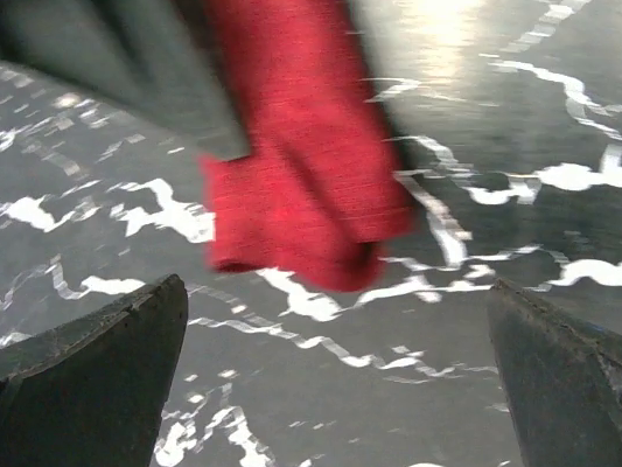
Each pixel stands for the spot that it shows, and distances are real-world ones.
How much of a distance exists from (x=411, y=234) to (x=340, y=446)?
0.110 meters

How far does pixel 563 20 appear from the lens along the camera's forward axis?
0.147 m

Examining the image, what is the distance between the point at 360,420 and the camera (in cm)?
22.3

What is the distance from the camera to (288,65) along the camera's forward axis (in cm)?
16.6

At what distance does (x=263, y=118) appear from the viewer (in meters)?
0.177

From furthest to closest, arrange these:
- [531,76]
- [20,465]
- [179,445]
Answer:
1. [179,445]
2. [531,76]
3. [20,465]

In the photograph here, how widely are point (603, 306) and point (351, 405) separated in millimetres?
111

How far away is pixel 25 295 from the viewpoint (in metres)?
0.292

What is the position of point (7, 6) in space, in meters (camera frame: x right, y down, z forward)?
(-0.090, -0.068, 0.154)

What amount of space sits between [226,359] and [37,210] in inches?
4.94

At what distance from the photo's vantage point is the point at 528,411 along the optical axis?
0.375 feet

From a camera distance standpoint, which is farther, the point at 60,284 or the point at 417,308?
the point at 60,284

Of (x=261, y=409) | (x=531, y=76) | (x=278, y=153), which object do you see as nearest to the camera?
(x=531, y=76)

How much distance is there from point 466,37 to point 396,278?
0.296ft

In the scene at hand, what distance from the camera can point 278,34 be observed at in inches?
6.51

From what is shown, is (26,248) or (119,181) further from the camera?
(26,248)

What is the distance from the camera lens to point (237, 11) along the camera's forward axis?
16.9 cm

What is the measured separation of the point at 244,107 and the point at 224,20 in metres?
0.030

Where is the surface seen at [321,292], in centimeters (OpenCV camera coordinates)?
(0.5, 2.4, 21.1)

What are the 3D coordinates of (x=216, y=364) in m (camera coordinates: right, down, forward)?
(-0.045, 0.063, 0.248)

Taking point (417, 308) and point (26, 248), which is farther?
point (26, 248)

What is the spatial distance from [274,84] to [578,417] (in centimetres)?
13.2

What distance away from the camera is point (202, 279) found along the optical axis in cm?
23.6
